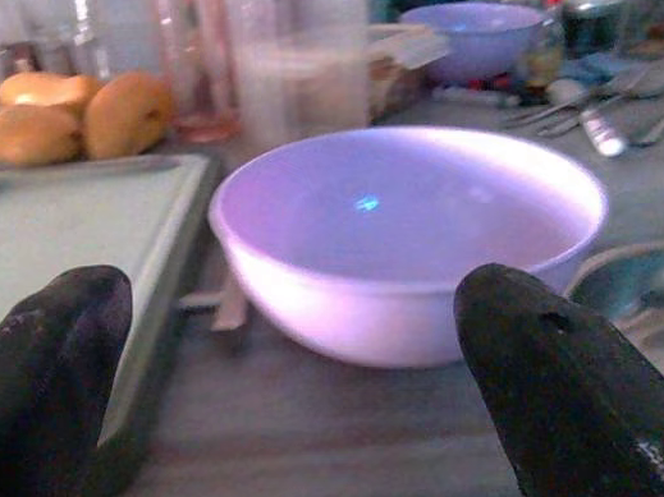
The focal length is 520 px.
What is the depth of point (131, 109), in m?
0.423
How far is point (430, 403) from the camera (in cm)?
18.2
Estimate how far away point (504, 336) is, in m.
0.081
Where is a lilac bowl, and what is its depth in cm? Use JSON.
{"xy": [402, 239], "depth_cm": 24.1}
